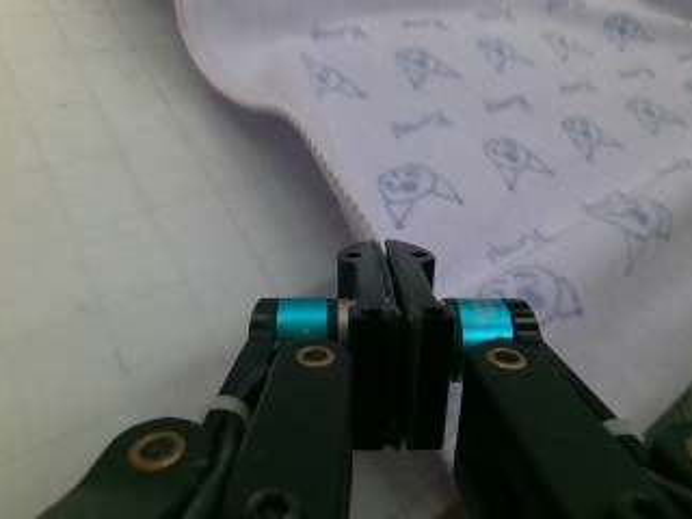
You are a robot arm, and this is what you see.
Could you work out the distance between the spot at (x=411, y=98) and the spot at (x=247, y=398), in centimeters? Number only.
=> 14.7
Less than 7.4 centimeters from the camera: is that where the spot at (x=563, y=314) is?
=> No
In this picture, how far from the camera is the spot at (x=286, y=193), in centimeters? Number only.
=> 14.5
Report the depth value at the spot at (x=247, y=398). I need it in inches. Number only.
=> 2.8
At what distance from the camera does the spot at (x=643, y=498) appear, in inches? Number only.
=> 1.9
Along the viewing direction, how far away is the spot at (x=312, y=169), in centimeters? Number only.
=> 15.1
